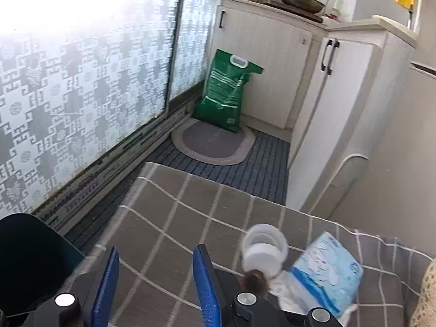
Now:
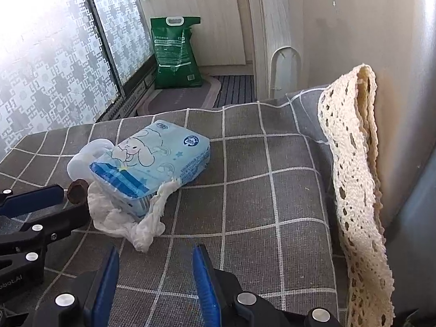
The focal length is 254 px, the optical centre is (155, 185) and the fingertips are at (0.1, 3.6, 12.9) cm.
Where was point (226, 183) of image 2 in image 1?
[358, 304]
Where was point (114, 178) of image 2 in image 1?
[314, 291]
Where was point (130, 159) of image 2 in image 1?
[321, 273]
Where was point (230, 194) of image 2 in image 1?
[360, 314]
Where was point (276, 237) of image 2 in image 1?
out of view
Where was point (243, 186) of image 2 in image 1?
[368, 310]
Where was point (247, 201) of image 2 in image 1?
[370, 323]
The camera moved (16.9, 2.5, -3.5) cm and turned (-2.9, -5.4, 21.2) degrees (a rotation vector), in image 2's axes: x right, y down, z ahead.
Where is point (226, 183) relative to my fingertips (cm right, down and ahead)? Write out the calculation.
Same point in image 1: (358, 304)
Lens distortion: too large to triangulate
Depth by eye: about 17.0 cm
Right of the camera: about 4.9 cm
Down from the camera: about -0.2 cm
From the fingertips = (right, down, depth) - fingertips = (4.9, -0.2, 17.0) - (0.1, 3.6, 12.9) = (4.8, -3.8, 4.1) cm
Between the fingers? no
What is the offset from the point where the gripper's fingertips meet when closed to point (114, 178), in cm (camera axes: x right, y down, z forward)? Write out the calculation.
Same point in image 1: (314, 291)
Lens distortion: too large to triangulate
Depth by eye: about 16.4 cm
Right of the camera = (x - centre x) * depth / focal length = (114 - 155) * 16.4 / 254 = -2.6 cm
Down from the camera = (y - centre y) * depth / focal length = (178 - 185) * 16.4 / 254 = -0.5 cm
From the fingertips = (right, down, depth) - fingertips = (-2.6, -0.5, 16.4) - (0.1, 3.6, 12.9) = (-2.7, -4.1, 3.5) cm
Between the fingers? no
